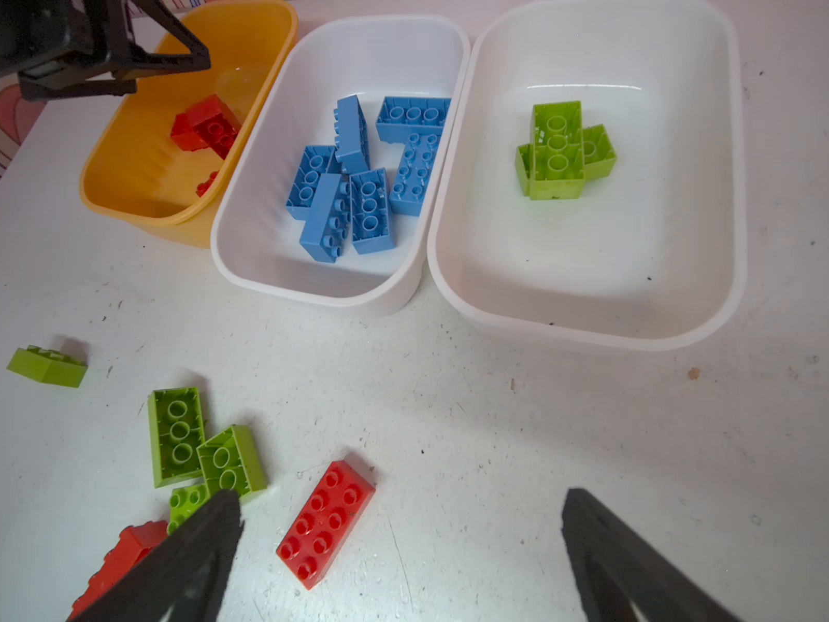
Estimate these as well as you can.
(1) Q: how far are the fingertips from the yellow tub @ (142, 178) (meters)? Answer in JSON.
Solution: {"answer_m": 0.424}
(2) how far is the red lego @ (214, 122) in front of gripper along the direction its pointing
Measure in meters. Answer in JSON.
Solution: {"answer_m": 0.344}
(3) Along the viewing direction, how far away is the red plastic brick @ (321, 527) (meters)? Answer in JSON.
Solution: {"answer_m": 0.225}
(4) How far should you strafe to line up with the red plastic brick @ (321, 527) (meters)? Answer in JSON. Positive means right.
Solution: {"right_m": -0.047}
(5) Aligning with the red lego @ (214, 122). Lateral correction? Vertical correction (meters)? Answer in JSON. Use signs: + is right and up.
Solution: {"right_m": -0.184, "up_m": 0.086}
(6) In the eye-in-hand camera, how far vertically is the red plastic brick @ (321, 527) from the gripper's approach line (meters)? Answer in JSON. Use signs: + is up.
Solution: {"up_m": -0.132}
